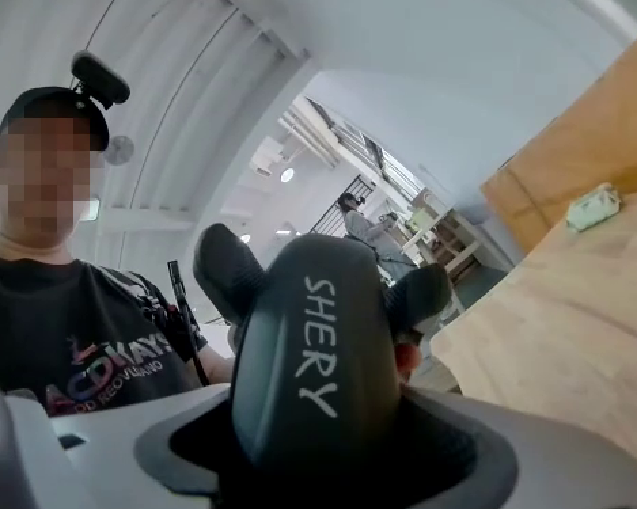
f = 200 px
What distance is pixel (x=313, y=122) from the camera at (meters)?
4.715

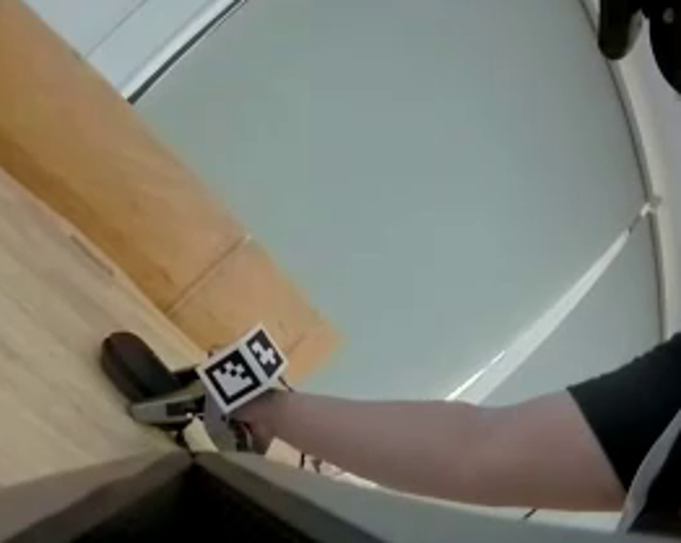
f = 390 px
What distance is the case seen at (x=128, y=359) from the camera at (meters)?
0.438

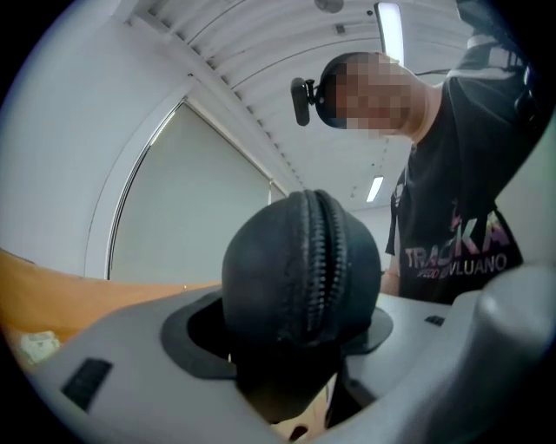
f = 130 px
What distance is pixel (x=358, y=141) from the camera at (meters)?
1.809

